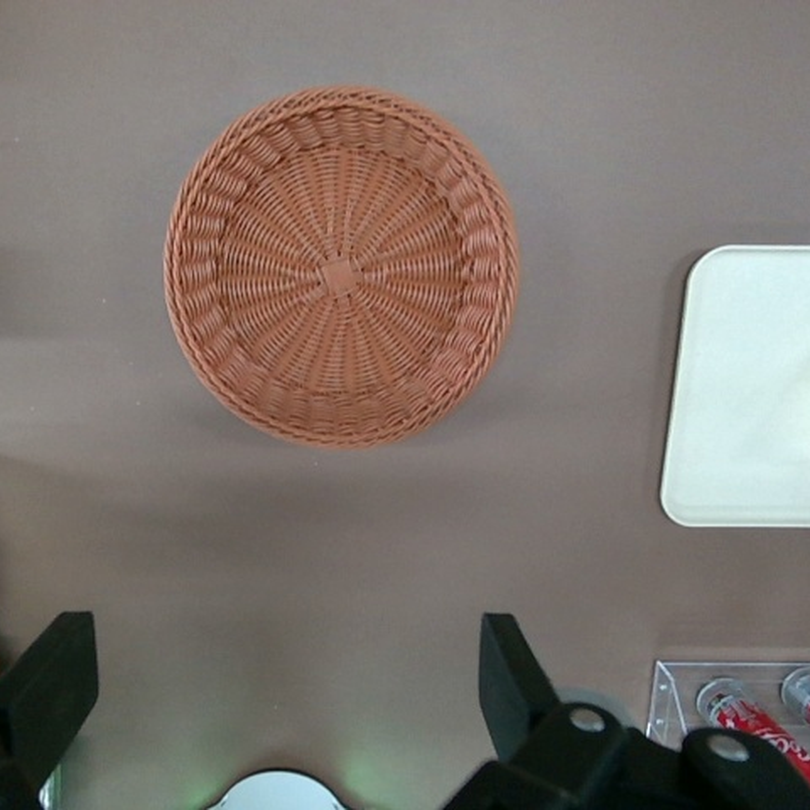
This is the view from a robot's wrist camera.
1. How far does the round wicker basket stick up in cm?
4.9 cm.
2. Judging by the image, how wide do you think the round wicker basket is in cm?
29.1 cm.
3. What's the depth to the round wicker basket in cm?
58.6 cm.
